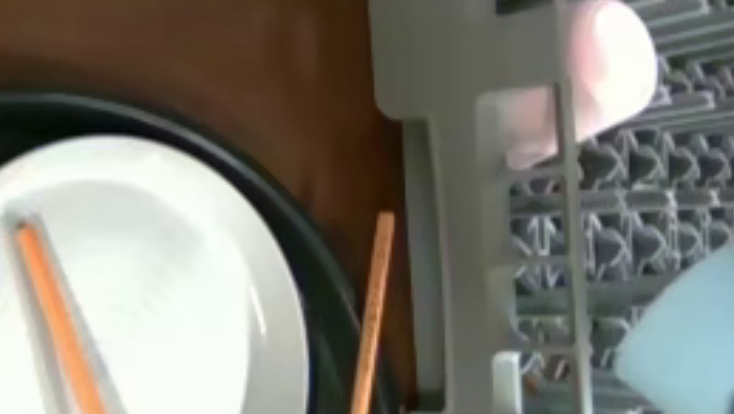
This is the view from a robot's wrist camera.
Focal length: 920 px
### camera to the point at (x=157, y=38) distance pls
Roughly 387 millimetres.

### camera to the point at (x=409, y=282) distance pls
Roughly 490 millimetres.

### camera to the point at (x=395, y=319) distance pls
Roughly 482 millimetres.

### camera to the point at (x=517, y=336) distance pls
Roughly 442 millimetres.

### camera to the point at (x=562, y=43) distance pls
Roughly 424 millimetres.

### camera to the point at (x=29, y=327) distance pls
Roughly 325 millimetres.

